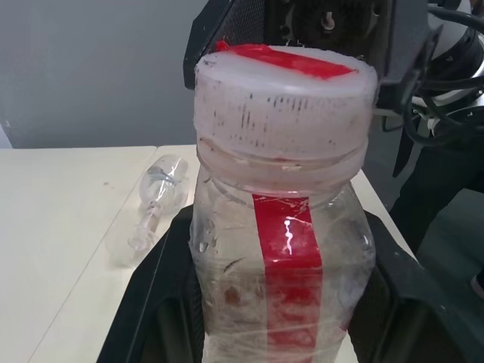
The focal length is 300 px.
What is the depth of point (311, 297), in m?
0.061
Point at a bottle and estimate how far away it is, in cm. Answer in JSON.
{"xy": [283, 249], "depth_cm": 5.8}
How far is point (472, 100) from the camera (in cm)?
25.4
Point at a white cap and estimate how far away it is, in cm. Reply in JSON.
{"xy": [280, 115], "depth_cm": 5.4}
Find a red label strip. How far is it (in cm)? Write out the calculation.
Pixel: (293, 264)
Endpoints: (266, 280), (322, 274)
Size in the image = sqrt((322 - 266)**2 + (280 - 274)**2) = 56 px
Real size ~ 1.1 cm
Distance from the camera = focal length * real size / size in the image = 300 * 1.1 / 56 = 5.9 cm
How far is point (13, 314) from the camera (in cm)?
29.7
